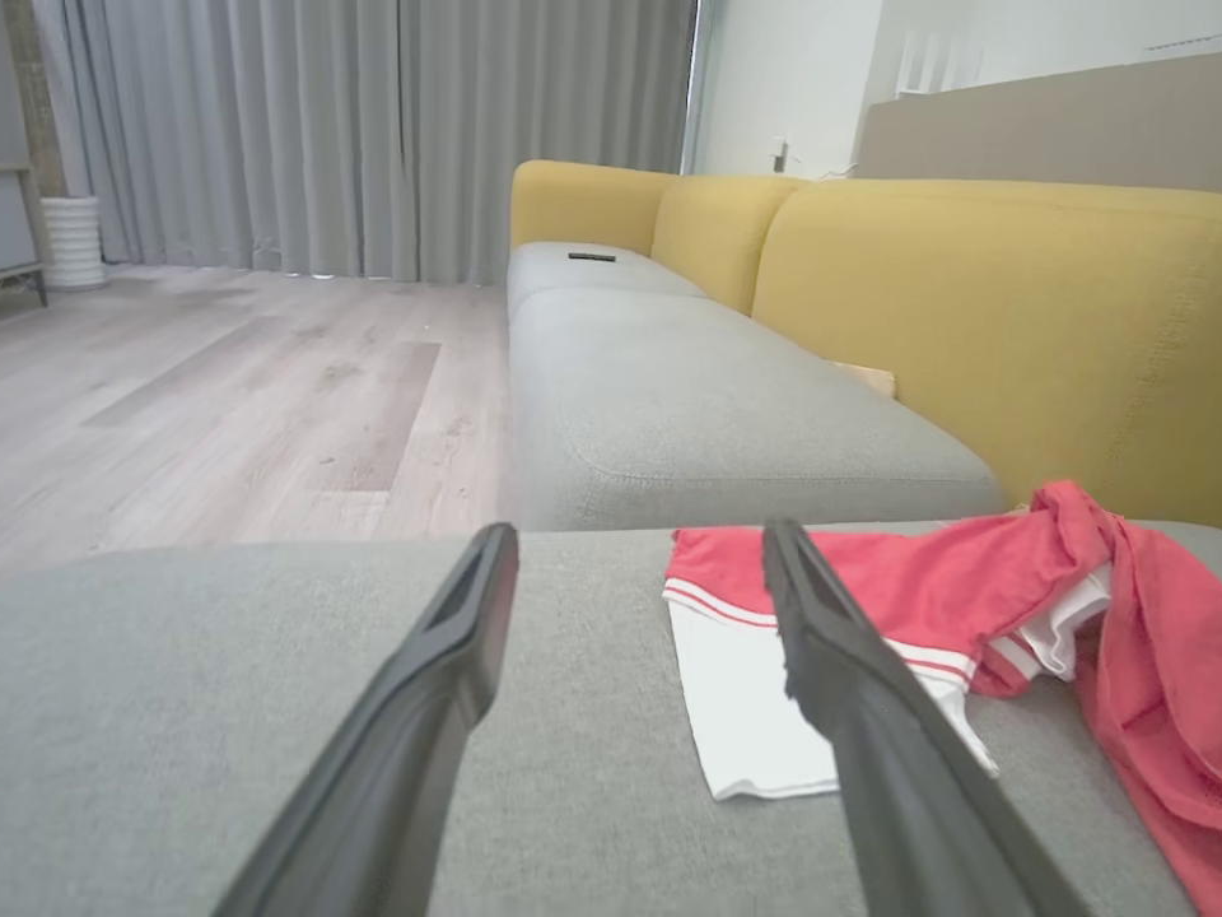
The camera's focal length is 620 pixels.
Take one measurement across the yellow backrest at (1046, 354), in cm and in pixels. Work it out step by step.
Physical size ≈ 41.4 cm
Edges: (1027, 494), (1071, 185)
Apparent size = √((1071 - 1027)² + (494 - 185)²) = 312 px
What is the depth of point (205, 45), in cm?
282.6
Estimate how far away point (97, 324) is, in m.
2.086
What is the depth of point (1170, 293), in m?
0.634
